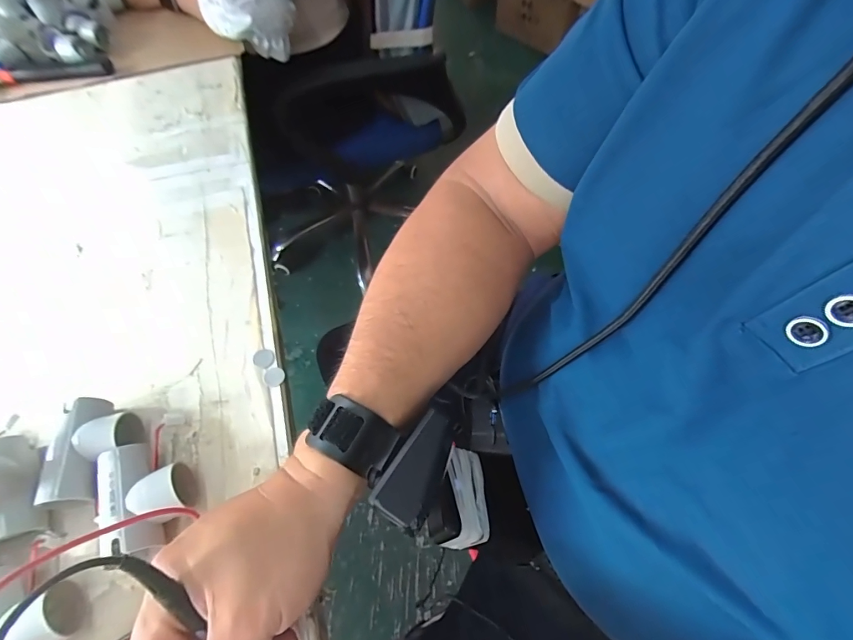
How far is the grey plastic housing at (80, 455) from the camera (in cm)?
30.4
